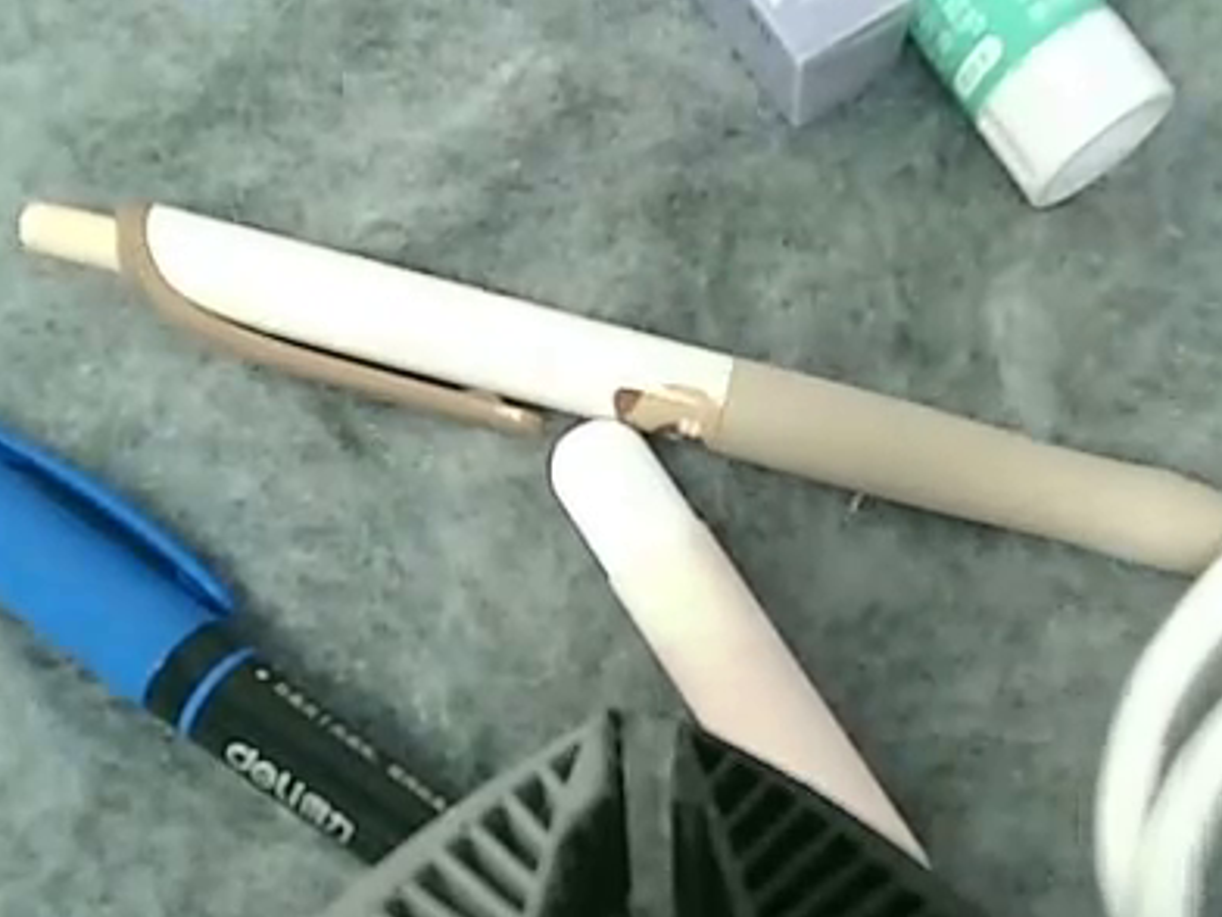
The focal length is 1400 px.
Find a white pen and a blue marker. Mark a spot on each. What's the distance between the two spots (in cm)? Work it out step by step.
White pen: pixel (724, 644), depth ≈ 16.1 cm
Blue marker: pixel (38, 550), depth ≈ 15.8 cm
Difference in the image plane ≈ 7.7 cm
Depth difference = 16.1 - 15.8 = 0.3 cm
Total distance = √(difference in the image plane² + depth difference²) = √(7.7² + 0.3²) = 7.7 cm
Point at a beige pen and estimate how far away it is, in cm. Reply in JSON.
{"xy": [631, 394], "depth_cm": 16.8}
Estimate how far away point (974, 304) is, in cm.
18.1
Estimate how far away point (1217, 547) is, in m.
0.17
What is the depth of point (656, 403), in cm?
16.9
